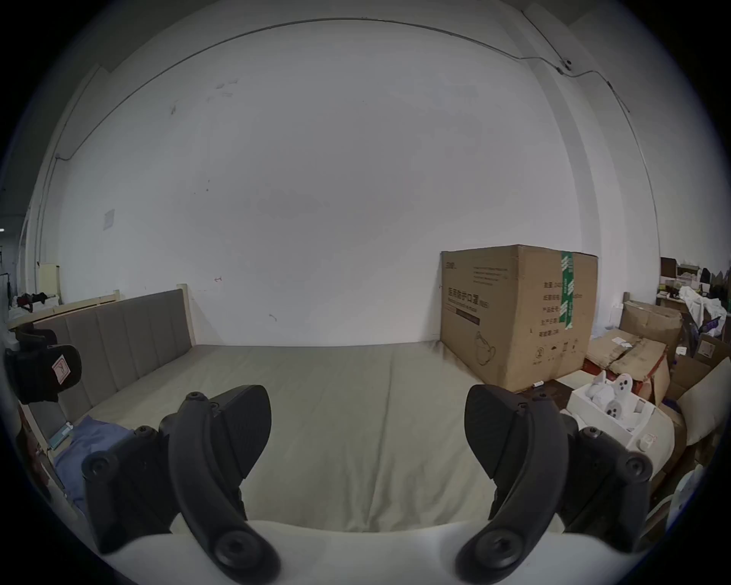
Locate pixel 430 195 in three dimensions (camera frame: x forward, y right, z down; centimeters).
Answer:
(107.4, 35.6, -53.4)

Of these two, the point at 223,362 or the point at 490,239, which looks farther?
the point at 490,239

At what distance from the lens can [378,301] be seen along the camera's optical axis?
1135 millimetres

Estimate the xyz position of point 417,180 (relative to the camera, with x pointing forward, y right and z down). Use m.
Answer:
(1.057, 0.282, -0.613)

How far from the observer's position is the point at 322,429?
499 mm

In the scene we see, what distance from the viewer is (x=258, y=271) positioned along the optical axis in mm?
1067

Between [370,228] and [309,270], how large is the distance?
38.1 cm

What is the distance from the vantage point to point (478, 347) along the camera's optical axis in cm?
75.9

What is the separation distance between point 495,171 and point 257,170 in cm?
142.7

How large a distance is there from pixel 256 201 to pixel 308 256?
437mm

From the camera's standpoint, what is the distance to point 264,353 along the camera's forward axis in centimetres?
100.2

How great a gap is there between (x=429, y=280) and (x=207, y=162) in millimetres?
1531

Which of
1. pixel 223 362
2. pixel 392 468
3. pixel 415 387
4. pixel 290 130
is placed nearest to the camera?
pixel 392 468

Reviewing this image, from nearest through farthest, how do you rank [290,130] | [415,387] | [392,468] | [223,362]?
[392,468] → [415,387] → [223,362] → [290,130]

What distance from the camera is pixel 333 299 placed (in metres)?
1.115

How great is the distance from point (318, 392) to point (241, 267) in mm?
798

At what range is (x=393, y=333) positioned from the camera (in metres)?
1.162

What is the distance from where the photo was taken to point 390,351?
3.392 feet

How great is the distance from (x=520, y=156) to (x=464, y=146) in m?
0.466

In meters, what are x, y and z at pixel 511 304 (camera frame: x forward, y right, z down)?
(0.571, 0.451, 0.035)

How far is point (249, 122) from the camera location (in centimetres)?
93.1

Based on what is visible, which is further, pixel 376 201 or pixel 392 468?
pixel 376 201
